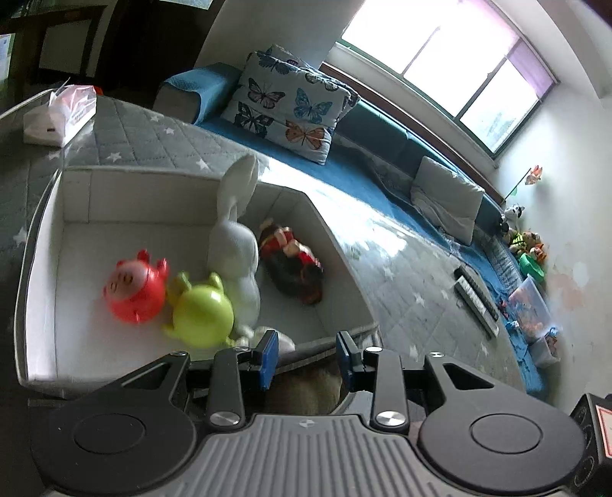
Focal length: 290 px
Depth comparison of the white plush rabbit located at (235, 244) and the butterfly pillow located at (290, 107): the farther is the butterfly pillow.
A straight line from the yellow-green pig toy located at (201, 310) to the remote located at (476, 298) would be 57.6 cm long.
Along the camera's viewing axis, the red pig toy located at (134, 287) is 17.2 cm out.
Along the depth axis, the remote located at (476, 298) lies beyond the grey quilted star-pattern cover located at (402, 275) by 8.2 cm.
